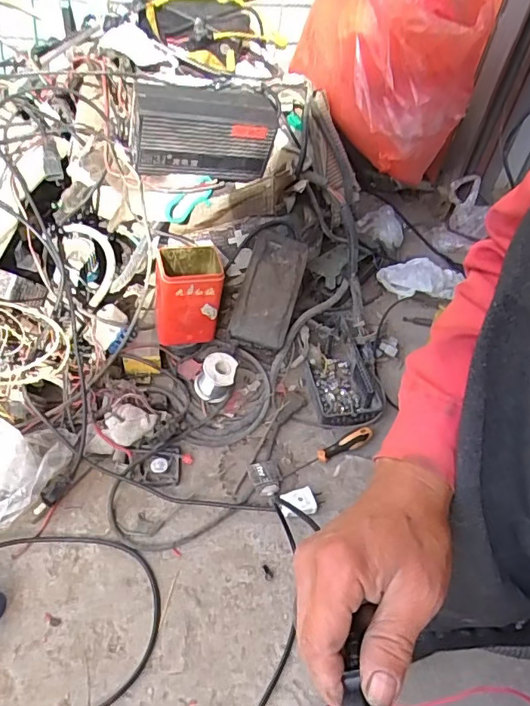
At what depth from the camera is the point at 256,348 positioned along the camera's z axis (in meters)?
0.818

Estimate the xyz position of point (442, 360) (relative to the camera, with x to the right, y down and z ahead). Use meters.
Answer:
(0.131, 0.005, 0.379)

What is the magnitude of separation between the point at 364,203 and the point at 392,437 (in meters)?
0.853

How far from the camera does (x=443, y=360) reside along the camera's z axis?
0.378 m

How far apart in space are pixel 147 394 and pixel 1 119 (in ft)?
1.485

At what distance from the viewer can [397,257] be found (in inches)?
39.84

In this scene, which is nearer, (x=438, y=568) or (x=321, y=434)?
(x=438, y=568)

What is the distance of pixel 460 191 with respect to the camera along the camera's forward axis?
1.037 meters

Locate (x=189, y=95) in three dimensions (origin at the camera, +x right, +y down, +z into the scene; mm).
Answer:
(-106, -361, 720)

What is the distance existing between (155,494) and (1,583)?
0.189 meters

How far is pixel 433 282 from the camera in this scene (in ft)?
3.001

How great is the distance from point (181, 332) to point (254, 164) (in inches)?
10.74

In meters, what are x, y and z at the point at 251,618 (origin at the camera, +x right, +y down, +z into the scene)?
(-0.015, 0.290, 0.560)

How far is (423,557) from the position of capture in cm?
29.5

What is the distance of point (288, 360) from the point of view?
0.822m

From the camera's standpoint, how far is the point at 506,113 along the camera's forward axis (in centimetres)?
96.3

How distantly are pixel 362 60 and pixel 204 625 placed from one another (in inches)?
31.41

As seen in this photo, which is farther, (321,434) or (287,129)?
(287,129)

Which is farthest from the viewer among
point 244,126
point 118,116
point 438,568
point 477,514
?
point 118,116

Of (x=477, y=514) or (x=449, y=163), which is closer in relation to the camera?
(x=477, y=514)

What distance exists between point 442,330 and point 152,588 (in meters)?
0.422

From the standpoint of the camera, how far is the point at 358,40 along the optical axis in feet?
2.518

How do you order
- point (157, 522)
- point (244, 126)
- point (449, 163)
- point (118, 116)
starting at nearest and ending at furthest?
point (157, 522) → point (244, 126) → point (118, 116) → point (449, 163)
